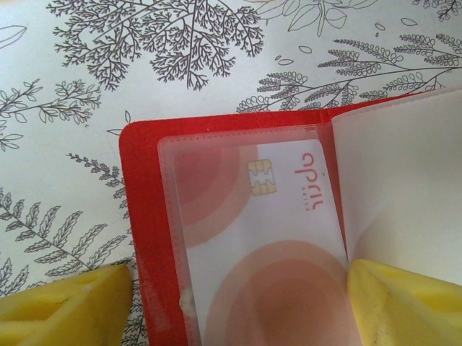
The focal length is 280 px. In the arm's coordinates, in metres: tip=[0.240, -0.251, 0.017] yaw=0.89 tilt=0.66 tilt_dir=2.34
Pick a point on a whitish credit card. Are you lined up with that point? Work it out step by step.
Whitish credit card: at (274, 238)
Where the gripper would land if lowered straight down: (238, 276)
Gap right in the image ≈ 0.010 m
Gap up in the image ≈ 0.013 m
Image right, in the arm's axes = (cos(yaw), sin(yaw)) = (cos(0.89), sin(0.89)) = (0.629, 0.777)
Image up, in the arm's axes = (-sin(yaw), cos(yaw)) = (-0.777, 0.629)
Move = gap right × image right + gap up × image up = 0.010 × (0.629, 0.777) + 0.013 × (-0.777, 0.629) = (-0.004, 0.016) m
Goal = tip + move = (0.240, -0.251) + (-0.004, 0.016) = (0.236, -0.235) m
Distance to move = √((-0.004)² + 0.016²) = 0.016 m
Lined up (within 0.02 m)? 0.016 < 0.02, so yes
